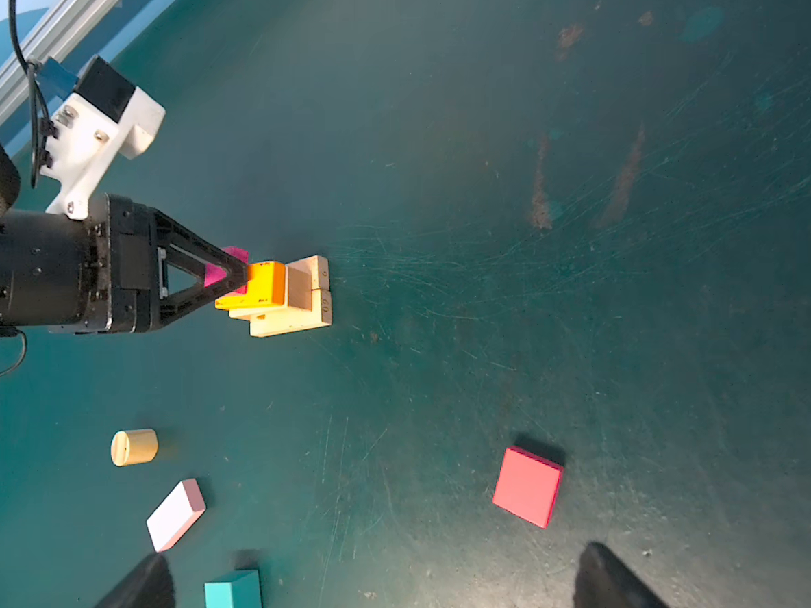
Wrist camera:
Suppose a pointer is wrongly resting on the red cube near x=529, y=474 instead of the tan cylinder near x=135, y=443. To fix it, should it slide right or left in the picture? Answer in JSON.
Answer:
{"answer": "left"}
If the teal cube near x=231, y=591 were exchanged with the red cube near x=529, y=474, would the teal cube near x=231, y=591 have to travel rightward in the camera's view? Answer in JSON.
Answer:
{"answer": "yes"}
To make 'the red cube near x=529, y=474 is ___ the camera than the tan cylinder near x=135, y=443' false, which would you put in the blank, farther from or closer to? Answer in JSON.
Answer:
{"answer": "farther from"}
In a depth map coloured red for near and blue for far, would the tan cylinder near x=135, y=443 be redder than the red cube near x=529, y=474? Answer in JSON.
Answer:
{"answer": "no"}
